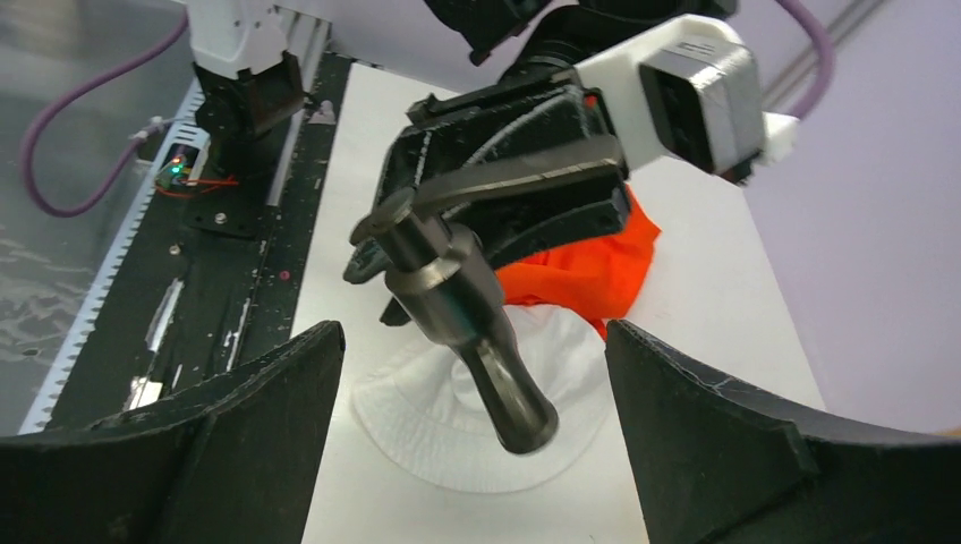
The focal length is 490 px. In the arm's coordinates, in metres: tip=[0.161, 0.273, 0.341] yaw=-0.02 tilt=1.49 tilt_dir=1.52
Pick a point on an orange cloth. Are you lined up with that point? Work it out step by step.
Orange cloth: pixel (581, 277)
Where the gripper would land if it went straight down: (472, 328)
Error right in the image ≈ 0.215 m
Error up in the image ≈ 0.224 m
Image right, in the arm's axes = (cos(yaw), sin(yaw)) = (cos(-0.02), sin(-0.02)) = (1.000, -0.020)
Image up, in the arm's axes = (-sin(yaw), cos(yaw)) = (0.020, 1.000)
Move = error right × image right + error up × image up = 0.215 × (1.000, -0.020) + 0.224 × (0.020, 1.000) = (0.219, 0.220) m
Target = tip + move = (0.161, 0.273) + (0.219, 0.220) = (0.380, 0.493) m
Length of the move = √(0.219² + 0.220²) = 0.310 m
Lined up (within 0.02 m)? 0.310 ≥ 0.02, so no
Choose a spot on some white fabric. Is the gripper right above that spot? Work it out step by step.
White fabric: pixel (418, 407)
Where the gripper would land if it went straight down: (472, 328)
Error right in the image ≈ 0.056 m (as if seen from straight overhead; perspective puts the point's pixel left of the landing spot)
Error up in the image ≈ 0.077 m (as if seen from straight overhead; perspective puts the point's pixel below the landing spot)
Image right, in the arm's axes = (cos(yaw), sin(yaw)) = (cos(-0.02), sin(-0.02)) = (1.000, -0.020)
Image up, in the arm's axes = (-sin(yaw), cos(yaw)) = (0.020, 1.000)
Move = error right × image right + error up × image up = 0.056 × (1.000, -0.020) + 0.077 × (0.020, 1.000) = (0.058, 0.076) m
Target = tip + move = (0.161, 0.273) + (0.058, 0.076) = (0.219, 0.349) m
Length of the move = √(0.058² + 0.076²) = 0.096 m
Lined up (within 0.02 m)? 0.096 ≥ 0.02, so no
